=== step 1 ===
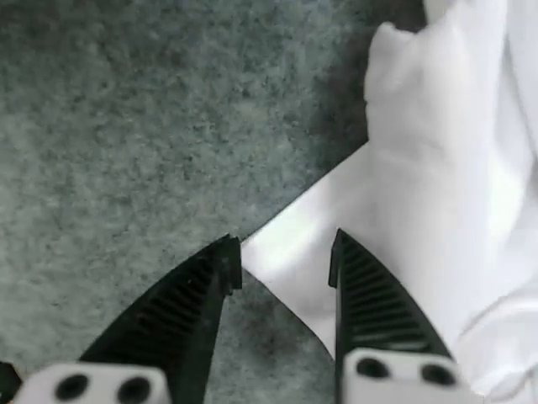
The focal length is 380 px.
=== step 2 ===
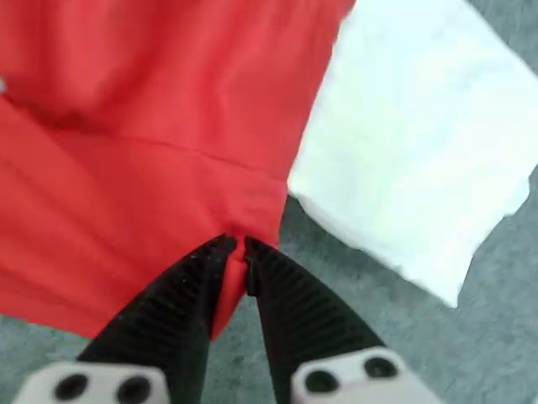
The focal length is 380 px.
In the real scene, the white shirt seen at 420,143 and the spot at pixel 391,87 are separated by 1.3 in, point to point.
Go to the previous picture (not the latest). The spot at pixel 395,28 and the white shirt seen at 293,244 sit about 2.9 in from each other.
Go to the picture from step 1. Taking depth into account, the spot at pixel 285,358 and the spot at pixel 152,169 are 3.6 in apart.
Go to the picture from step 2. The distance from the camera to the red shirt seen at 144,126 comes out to 5.8 in.
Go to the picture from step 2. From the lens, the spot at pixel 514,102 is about 8.7 in away.
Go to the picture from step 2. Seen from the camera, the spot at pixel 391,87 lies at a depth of 7.6 in.
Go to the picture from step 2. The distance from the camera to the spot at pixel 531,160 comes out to 9.2 in.
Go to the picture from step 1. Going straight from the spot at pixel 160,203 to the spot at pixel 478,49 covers 4.0 in.
